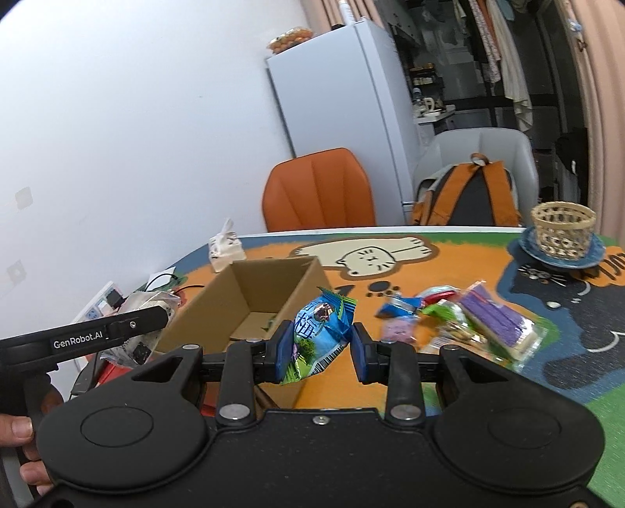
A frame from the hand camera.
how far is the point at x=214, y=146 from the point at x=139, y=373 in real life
112.9 centimetres
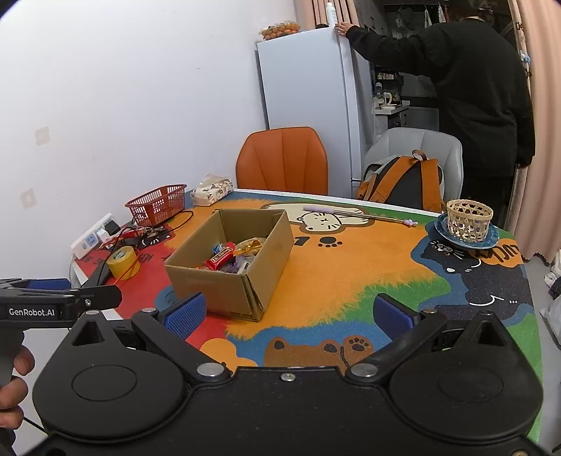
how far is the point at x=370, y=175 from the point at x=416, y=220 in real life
46.6 centimetres
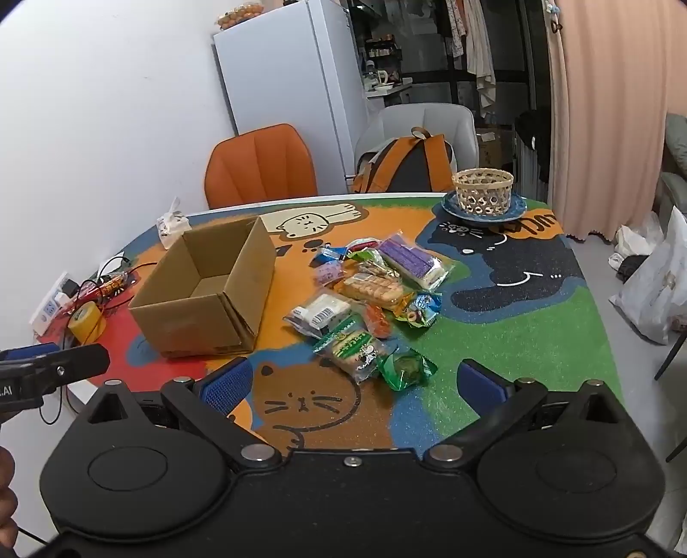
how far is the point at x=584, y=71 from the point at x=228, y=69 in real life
173.3 centimetres
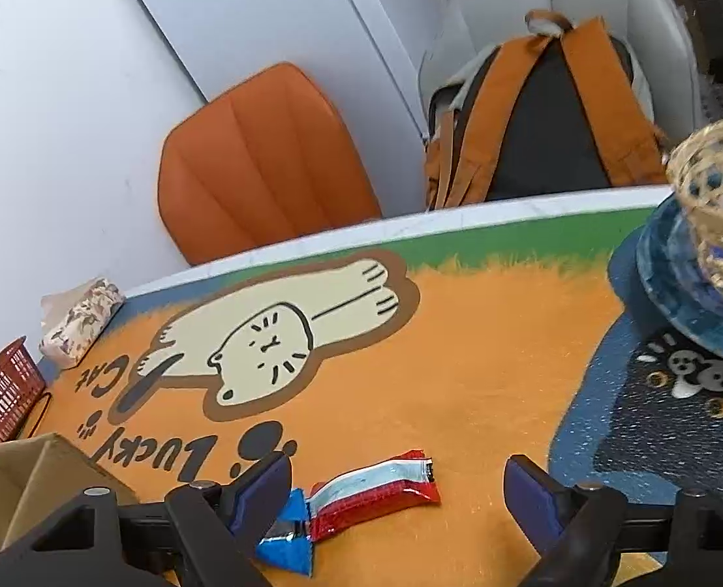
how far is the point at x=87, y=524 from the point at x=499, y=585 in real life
16.0 centimetres
